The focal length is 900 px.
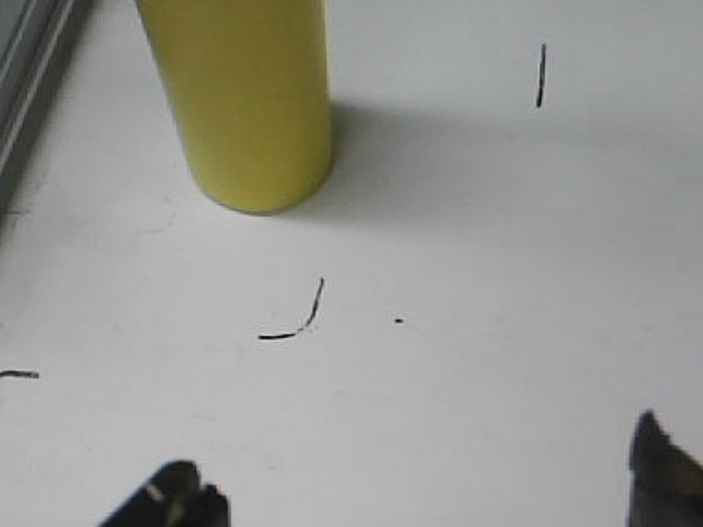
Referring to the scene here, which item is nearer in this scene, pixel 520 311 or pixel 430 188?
pixel 520 311

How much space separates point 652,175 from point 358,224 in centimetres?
13.4

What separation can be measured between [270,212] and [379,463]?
0.393 feet

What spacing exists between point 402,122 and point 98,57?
14.6 cm

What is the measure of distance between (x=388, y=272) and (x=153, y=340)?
9.9 cm

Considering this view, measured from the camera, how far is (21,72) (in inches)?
15.57

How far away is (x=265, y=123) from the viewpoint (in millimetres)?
339

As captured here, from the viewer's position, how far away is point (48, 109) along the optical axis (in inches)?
16.51

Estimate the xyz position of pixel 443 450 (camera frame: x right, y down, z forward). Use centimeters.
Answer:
(3.5, 7.1, 34.2)

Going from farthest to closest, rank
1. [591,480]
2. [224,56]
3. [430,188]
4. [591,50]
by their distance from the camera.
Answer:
[591,50] → [430,188] → [591,480] → [224,56]

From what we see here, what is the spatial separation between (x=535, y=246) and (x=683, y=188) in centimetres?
7.5

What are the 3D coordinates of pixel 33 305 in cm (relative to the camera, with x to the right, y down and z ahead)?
(-12.7, 1.7, 37.4)

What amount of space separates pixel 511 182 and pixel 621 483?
0.138m

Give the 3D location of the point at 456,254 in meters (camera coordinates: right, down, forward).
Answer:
(0.044, -0.004, 0.381)

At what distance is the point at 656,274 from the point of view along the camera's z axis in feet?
1.231

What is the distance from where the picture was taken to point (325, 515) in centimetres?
33.1

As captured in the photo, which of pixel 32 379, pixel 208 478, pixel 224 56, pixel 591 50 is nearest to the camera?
pixel 208 478

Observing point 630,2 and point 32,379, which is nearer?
point 32,379

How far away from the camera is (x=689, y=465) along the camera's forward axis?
10.3cm

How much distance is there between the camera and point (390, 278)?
14.84 inches

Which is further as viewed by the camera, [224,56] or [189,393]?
[189,393]

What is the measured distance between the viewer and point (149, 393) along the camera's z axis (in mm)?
355

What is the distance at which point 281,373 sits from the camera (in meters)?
0.358
